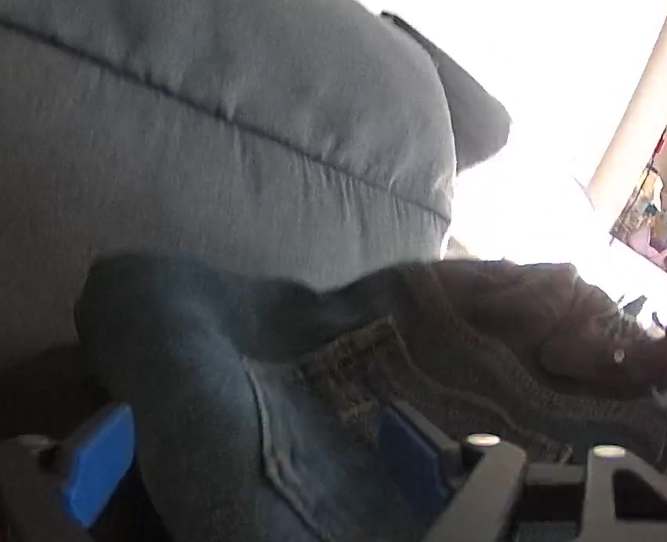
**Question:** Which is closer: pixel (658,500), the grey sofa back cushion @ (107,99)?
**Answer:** pixel (658,500)

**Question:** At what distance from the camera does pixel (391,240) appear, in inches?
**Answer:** 20.2 in

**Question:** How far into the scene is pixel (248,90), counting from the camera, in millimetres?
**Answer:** 402 mm

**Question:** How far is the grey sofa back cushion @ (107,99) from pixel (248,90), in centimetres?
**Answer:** 10.8 cm

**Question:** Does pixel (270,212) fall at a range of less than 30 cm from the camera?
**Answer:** no

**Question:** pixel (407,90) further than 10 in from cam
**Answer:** yes

